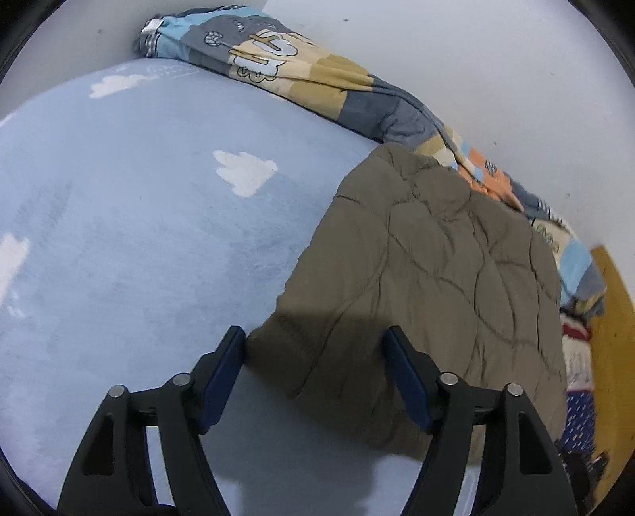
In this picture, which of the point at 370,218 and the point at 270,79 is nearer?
the point at 370,218

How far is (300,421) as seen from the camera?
14.2 centimetres

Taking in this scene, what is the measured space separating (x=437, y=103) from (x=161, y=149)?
0.887 meters

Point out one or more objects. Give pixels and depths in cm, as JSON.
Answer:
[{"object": "olive quilted jacket", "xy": [429, 286], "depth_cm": 14.6}, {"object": "blue sheet", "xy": [139, 238], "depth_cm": 15.8}]

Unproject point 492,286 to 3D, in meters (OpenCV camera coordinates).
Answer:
(0.143, 0.016, 0.162)

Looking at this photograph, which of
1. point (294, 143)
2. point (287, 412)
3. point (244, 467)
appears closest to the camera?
point (244, 467)

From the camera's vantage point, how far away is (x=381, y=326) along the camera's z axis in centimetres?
11.9

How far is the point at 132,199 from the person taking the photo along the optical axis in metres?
0.170

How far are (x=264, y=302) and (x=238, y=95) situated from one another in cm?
39.9

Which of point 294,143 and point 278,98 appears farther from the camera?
point 278,98

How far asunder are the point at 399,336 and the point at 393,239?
0.075m

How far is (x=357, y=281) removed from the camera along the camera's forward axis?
0.129 m

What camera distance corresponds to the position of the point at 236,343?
0.102m

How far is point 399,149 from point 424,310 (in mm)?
187

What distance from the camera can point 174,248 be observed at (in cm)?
16.9

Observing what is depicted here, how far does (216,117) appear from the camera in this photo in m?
0.290

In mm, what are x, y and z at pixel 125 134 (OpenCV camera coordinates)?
(-238, -164, 201)

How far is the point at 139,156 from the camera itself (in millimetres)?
196
